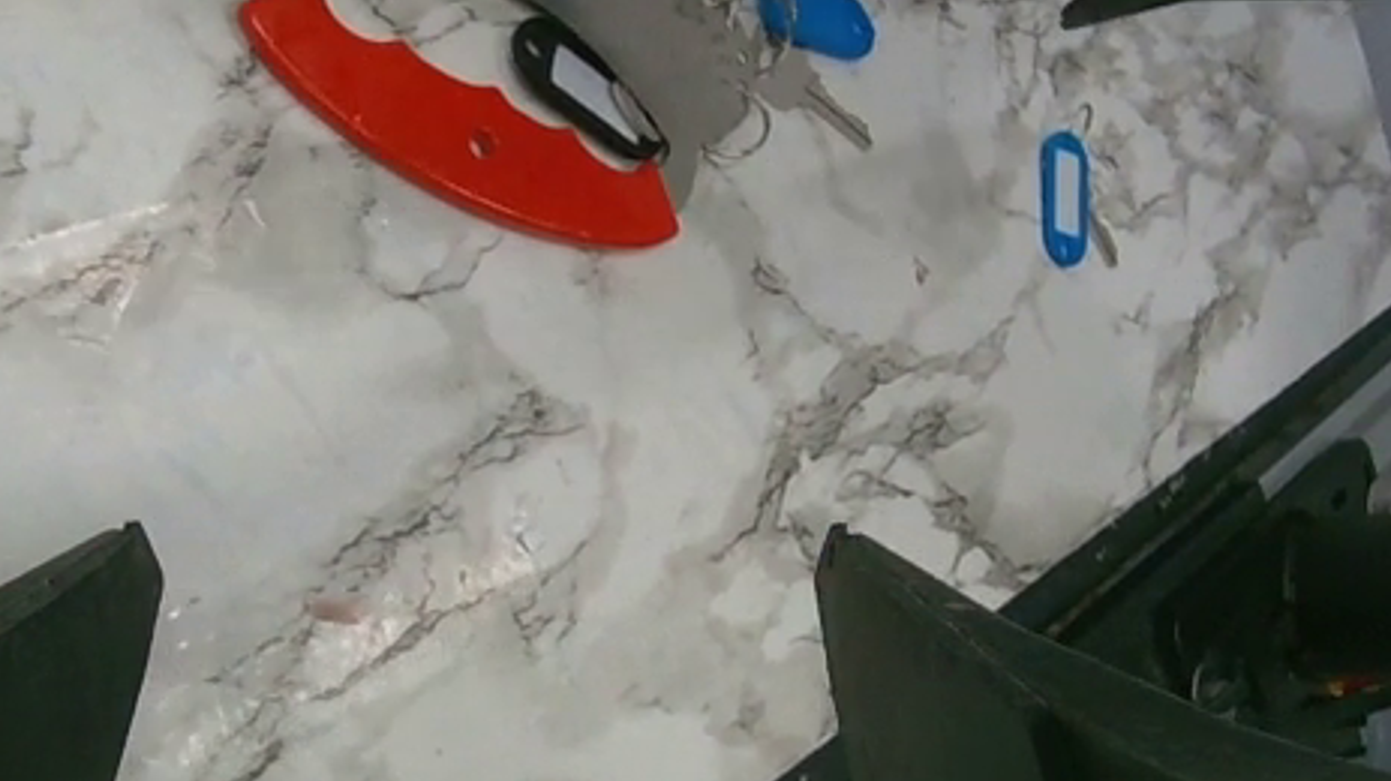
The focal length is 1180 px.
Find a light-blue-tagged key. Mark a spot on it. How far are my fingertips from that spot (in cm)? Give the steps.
Where the fingertips would meet: at (483, 562), depth ≈ 14.9 cm
Light-blue-tagged key: at (1065, 199), depth ≈ 41.5 cm
Forward = object depth − fingertip depth = 41.5 − 14.9 = 26.6 cm
Right of the fingertips ≈ 19.5 cm
Down from the fingertips ≈ -9.5 cm
Distance = √(forward² + right² + down²) = √(26.6² + 19.5² + (-9.5)²) = 34.3 cm
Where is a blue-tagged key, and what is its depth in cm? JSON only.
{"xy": [812, 13], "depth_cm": 34.3}
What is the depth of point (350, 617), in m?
0.243
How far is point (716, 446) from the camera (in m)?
0.308
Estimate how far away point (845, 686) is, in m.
0.139
